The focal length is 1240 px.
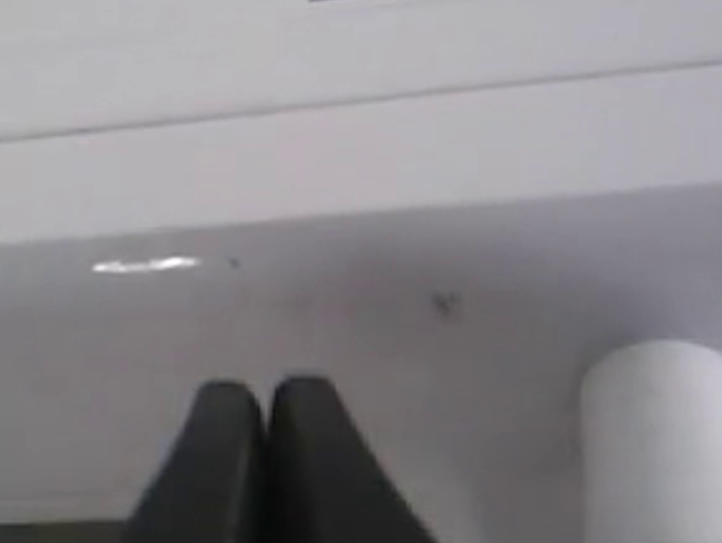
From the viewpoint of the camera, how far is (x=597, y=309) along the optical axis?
155 millimetres

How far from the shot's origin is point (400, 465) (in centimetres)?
17.3

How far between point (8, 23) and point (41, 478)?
0.283 ft

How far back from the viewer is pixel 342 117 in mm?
173

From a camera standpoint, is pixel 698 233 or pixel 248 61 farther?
pixel 248 61

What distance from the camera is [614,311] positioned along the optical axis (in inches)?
6.07

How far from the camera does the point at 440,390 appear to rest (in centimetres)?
16.4

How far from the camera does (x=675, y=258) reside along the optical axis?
0.150m

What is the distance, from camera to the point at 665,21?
0.574ft

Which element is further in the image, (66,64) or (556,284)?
(66,64)

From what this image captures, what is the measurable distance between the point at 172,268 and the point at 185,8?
6.8 cm

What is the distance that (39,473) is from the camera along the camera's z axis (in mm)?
184

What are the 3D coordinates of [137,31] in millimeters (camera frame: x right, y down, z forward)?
(-38, -41, 207)

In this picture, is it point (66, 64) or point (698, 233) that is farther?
point (66, 64)

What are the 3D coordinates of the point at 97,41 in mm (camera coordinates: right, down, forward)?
(-45, -39, 208)

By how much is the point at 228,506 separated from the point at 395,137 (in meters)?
0.082

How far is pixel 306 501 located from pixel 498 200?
0.066m

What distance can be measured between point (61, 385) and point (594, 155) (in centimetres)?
7.8

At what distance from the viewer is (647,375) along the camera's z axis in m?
0.152

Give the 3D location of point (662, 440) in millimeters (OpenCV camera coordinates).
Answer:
(33, 18, 144)
